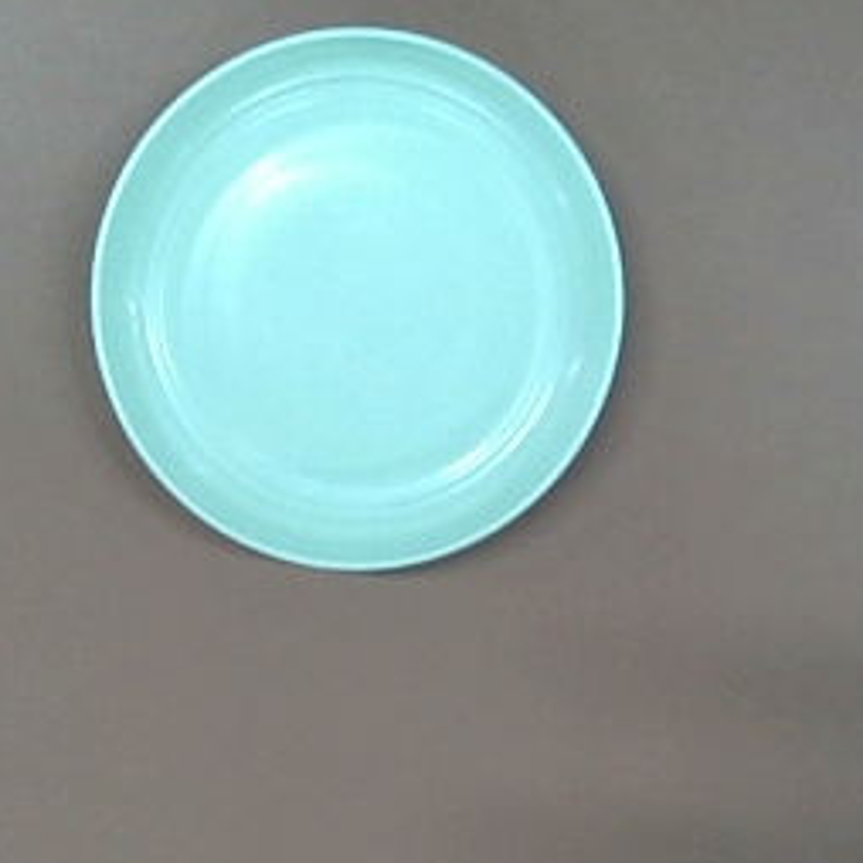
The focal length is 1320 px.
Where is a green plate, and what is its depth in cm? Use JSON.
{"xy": [358, 297], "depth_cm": 50.9}
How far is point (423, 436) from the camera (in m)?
0.519
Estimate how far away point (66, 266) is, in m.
0.516
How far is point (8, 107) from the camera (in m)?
0.503
